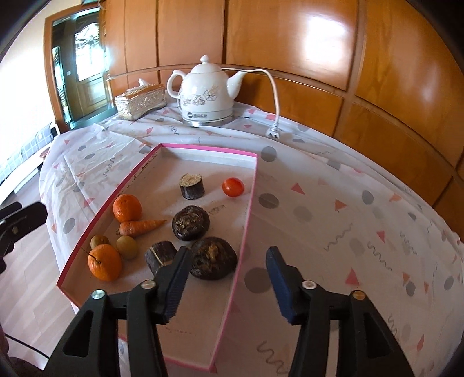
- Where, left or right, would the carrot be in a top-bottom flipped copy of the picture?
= left
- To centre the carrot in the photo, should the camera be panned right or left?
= left
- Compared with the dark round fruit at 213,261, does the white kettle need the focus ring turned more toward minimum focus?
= no
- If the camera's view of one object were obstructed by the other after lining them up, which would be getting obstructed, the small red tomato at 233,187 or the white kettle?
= the white kettle
